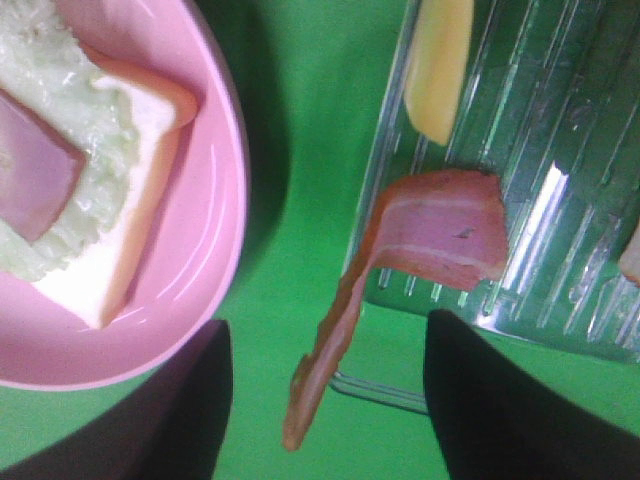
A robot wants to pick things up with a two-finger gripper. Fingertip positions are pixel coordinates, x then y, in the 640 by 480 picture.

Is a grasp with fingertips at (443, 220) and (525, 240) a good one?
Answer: No

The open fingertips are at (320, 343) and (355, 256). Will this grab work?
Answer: No

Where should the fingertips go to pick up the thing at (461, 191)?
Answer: [[238, 299], [489, 342]]

